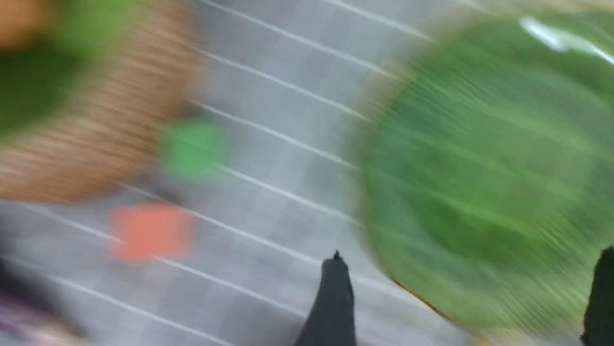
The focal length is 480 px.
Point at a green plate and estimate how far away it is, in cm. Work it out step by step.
Pixel: (489, 168)
Endpoints: (488, 21), (488, 329)
Apparent size = 329 - 21 = 308 px
True size ≈ 21.0 cm
Distance from the camera = focal length × true size / apparent size = 480 × 21.0 / 308 = 32.7 cm
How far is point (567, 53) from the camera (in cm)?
35.0
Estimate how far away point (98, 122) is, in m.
0.252
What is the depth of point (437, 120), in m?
0.365
